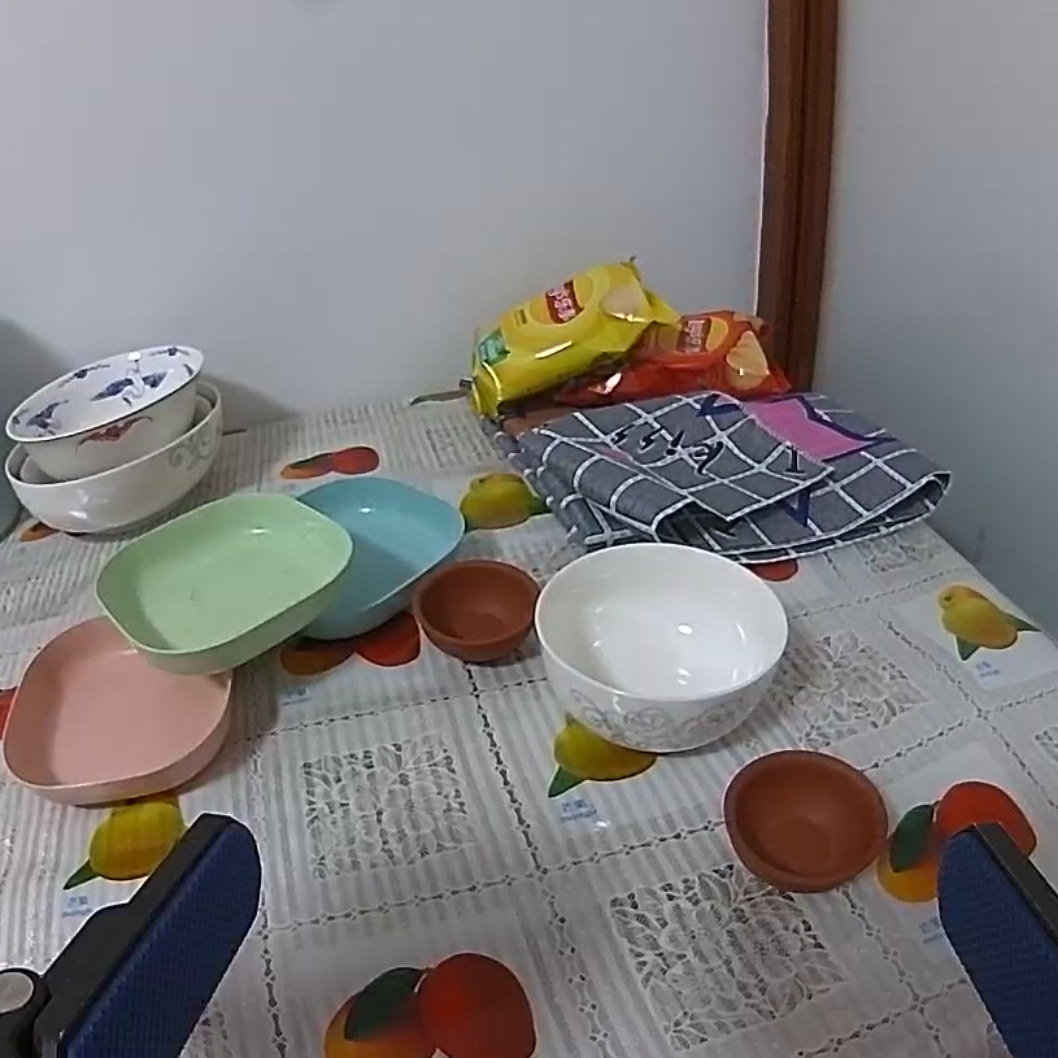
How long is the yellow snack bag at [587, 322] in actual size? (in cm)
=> Approx. 16.7 cm.
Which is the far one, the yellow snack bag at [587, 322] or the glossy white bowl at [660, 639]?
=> The yellow snack bag.
